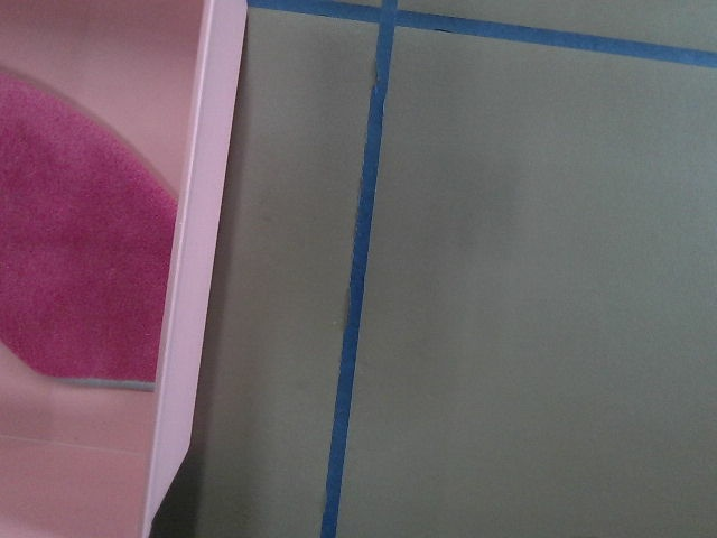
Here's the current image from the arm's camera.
dist point (368,100) to point (689,465), in millimeters? Roughly is fine. Tell me briefly.
As the crow flies, point (368,100) to point (689,465) is 330mm.

From the camera, how far is point (324,183), in millimeters? Roughly is fine. Tell me briefly.
Point (324,183) sits 338mm from the camera.

What's the length of the vector from point (267,112) to point (134,263), in millimeters? Roughly is fine. Answer in a sentence.
The segment joining point (267,112) and point (134,263) has a length of 129mm.

Estimate the camera's range to point (113,214). Report lengths in millimeters. Roughly is fine. Tell me briefly.
In camera coordinates, point (113,214) has a depth of 331mm.

Any idea how far point (113,214) is from point (275,141), in millimeters? Roughly is fine. Answer in a sentence.
In the real scene, point (113,214) and point (275,141) are separated by 113mm, point to point.

830mm — is point (275,141) closer than that to the camera? Answer yes or no.
Yes.

